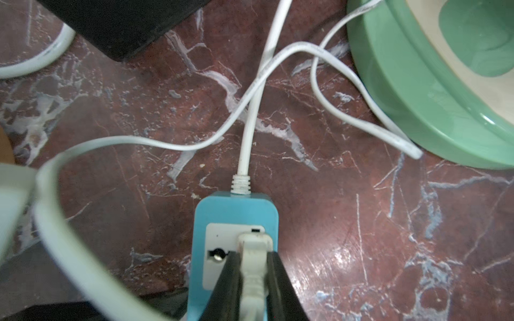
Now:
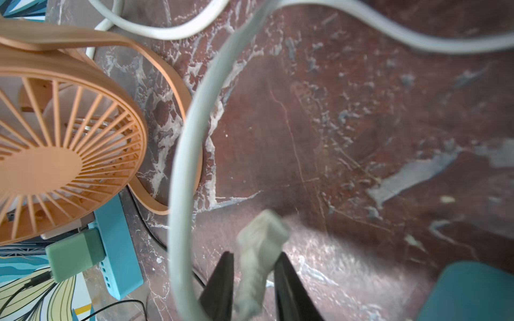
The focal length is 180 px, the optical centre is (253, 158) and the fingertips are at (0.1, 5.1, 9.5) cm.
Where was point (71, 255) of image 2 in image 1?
out of view
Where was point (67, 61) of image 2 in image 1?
out of view
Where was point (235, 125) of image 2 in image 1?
[61, 150]
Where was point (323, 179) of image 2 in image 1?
[140, 174]
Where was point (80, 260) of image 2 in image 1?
out of view
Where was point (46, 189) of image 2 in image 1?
out of view
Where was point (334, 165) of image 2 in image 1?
[145, 163]
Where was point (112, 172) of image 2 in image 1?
out of view
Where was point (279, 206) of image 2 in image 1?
[108, 210]
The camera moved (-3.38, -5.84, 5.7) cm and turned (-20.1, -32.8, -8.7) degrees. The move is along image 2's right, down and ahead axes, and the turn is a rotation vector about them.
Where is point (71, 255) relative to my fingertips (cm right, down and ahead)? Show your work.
Same point in image 1: out of view, so can't triangulate
Depth by eye ≈ 21.2 cm
Right of the camera ≈ -21.5 cm
Down from the camera ≈ 10.7 cm
From the fingertips = (right, down, depth) - fingertips = (-21.5, 10.7, 21.2) - (0.1, 5.1, 9.5) = (-21.6, 5.6, 11.7) cm
Is that point where the fingertips would close? no
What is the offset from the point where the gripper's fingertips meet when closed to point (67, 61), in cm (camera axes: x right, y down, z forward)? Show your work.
Same point in image 1: out of view, so can't triangulate
Depth by eye ≈ 9.6 cm
Right of the camera ≈ -10.0 cm
Down from the camera ≈ -4.8 cm
From the fingertips = (right, down, depth) - fingertips = (-10.0, -4.8, 9.6) - (0.1, 5.1, 9.5) = (-10.1, -9.9, 0.1) cm
Is that point where the fingertips would close? no
